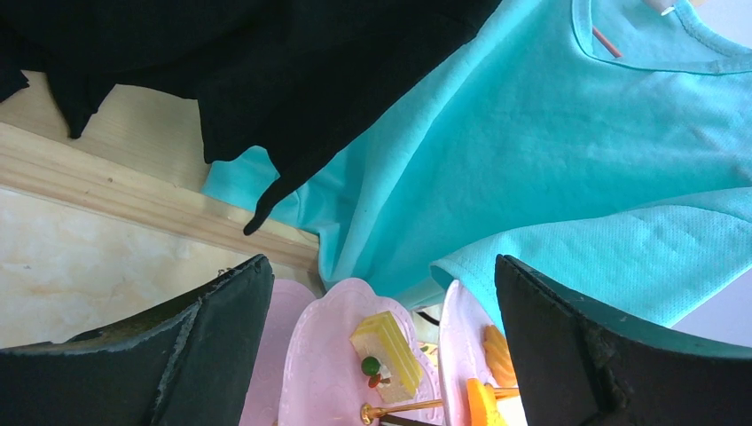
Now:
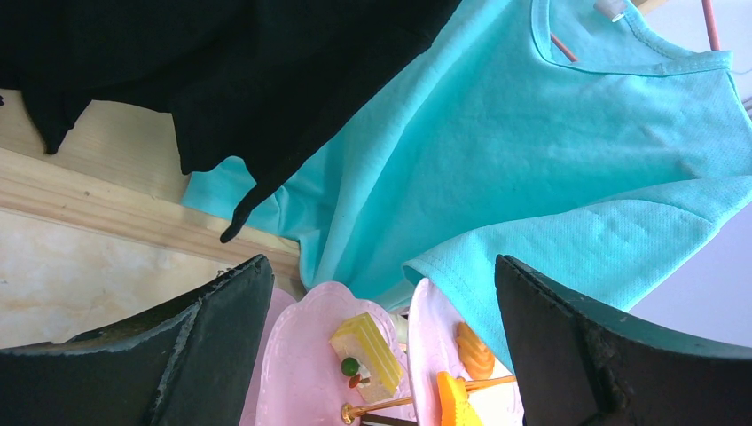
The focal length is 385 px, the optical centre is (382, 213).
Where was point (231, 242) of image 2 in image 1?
[254, 234]
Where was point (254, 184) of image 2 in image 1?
[277, 175]
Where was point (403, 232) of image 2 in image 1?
[426, 229]
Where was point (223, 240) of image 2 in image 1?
[246, 231]
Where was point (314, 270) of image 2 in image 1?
[333, 264]
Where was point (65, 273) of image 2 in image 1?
[86, 260]
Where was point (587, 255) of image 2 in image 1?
[630, 262]
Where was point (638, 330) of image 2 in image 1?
on the gripper
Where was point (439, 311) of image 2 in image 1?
[467, 314]
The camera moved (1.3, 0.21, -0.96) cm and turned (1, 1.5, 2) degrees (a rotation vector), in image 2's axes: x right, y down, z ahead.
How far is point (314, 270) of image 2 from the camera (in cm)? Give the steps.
Match in image 1: (333, 264)
Lens distortion: small
Corrected for the turn = (333, 264) rotated by (-1, -1.5, -2) degrees = (325, 273)
Disparity in x = 325 - 314 = 11 px
Pixels from centre = 325 - 382 = -57 px
Depth = (focal length · move right - pixels from centre · move ahead) / disparity = (385 · 1.3 - (-57) · (-0.96)) / 11 = (500.5 - 54.72) / 11 = 445.78 / 11 = 40.5 cm
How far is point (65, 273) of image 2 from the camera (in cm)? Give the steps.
Match in image 1: (86, 260)
Lens distortion: small
Corrected for the turn = (86, 260) rotated by (-1, -1.5, -2) degrees = (71, 279)
Disparity in x = 71 - 65 = 6 px, too small to triangulate
Estimated depth ≈ 28.2 cm
